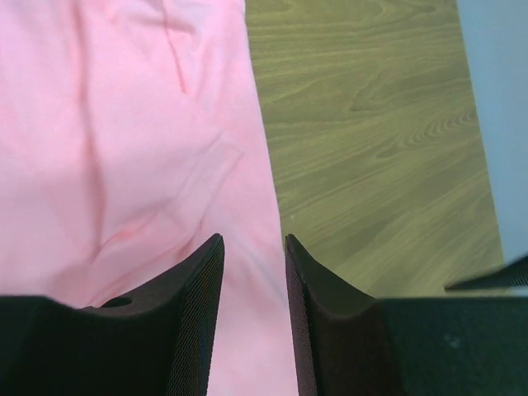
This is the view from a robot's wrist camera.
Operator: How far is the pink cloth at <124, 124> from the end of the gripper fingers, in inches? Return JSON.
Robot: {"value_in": 5.0}
